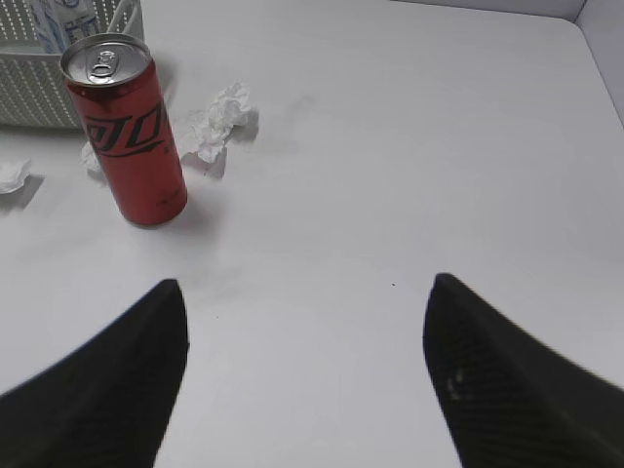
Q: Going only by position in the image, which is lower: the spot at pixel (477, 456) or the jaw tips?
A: The spot at pixel (477, 456).
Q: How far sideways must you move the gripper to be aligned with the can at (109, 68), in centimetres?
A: 11.5 cm left.
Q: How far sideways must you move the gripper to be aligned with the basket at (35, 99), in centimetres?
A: 22.5 cm left.
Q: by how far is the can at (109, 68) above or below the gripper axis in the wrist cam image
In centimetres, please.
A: 3.5 cm up.
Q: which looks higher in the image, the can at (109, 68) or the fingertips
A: The can at (109, 68).
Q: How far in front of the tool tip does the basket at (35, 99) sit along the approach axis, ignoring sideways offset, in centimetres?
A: About 31.7 cm.
